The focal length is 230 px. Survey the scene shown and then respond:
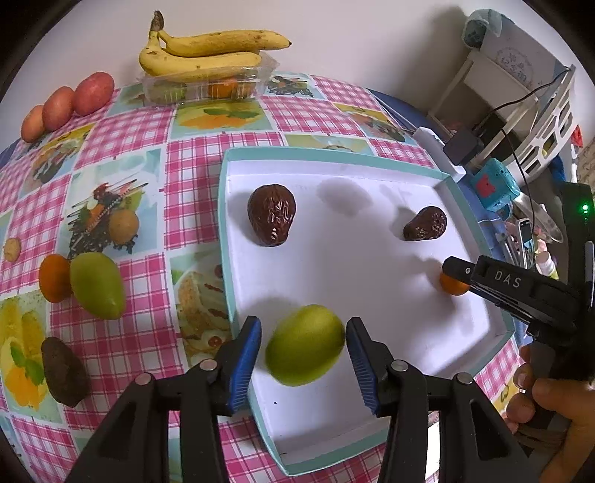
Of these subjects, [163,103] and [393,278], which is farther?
[163,103]

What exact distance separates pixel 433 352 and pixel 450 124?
619 millimetres

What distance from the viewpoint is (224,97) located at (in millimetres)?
236

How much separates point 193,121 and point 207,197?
0.385 ft

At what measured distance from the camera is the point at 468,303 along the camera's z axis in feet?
0.667

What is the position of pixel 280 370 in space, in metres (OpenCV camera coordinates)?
(-0.011, 0.055, 0.106)

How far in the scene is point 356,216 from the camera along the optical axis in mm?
203

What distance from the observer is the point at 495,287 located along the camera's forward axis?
10.0 centimetres

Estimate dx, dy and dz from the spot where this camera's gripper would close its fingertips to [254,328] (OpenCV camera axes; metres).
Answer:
(-0.022, -0.003, -0.026)

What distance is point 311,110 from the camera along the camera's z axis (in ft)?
0.884

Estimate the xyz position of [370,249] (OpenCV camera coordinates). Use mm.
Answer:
(60, -9, 192)

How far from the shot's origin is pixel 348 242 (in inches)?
7.41

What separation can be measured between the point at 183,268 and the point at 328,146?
7.75 inches

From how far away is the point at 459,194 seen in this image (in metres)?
0.247

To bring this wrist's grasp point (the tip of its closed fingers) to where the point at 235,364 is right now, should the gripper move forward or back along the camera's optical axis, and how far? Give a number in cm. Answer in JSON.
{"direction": "back", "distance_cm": 5.4}

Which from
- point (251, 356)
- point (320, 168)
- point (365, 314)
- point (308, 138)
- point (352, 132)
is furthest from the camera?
point (352, 132)

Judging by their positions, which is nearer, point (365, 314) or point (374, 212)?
point (365, 314)

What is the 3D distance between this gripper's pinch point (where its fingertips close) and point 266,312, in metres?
0.028

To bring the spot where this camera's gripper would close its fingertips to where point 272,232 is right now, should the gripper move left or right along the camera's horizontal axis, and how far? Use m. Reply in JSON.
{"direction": "left", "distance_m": 0.019}

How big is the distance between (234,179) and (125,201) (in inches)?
4.02

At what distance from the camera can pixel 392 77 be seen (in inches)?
15.33

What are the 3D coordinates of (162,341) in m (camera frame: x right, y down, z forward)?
(-0.090, 0.052, 0.122)

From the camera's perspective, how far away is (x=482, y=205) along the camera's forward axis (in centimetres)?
32.4

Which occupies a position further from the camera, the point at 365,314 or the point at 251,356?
the point at 365,314

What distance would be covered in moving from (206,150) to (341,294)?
0.182 metres

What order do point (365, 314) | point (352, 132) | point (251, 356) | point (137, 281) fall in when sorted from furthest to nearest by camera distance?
point (352, 132), point (365, 314), point (137, 281), point (251, 356)
